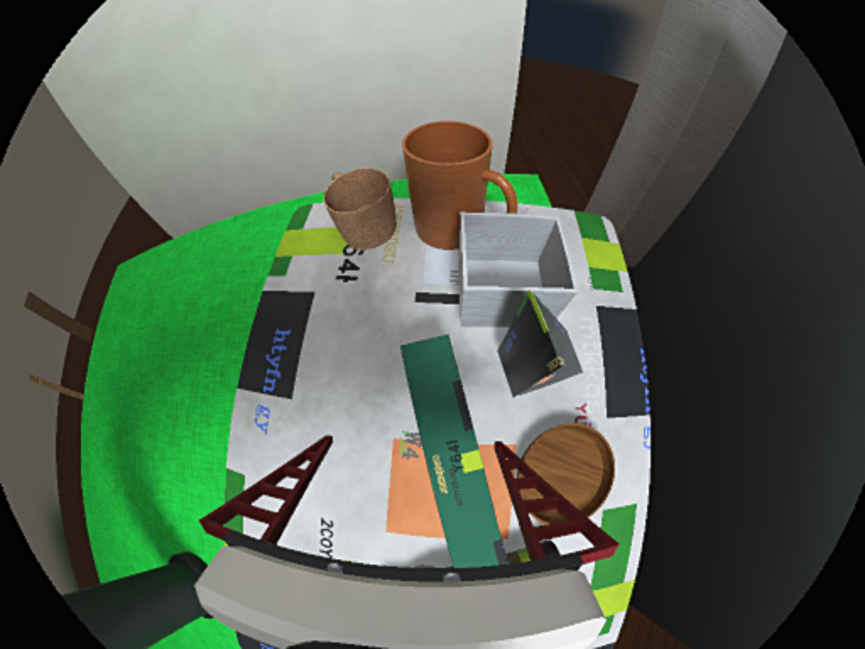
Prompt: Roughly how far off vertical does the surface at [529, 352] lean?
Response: 0 degrees

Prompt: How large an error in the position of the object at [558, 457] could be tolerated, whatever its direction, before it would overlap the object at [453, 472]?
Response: 2.5 cm

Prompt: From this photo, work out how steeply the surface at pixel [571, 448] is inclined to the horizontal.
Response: 0 degrees

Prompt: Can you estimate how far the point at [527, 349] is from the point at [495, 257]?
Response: 13.7 cm

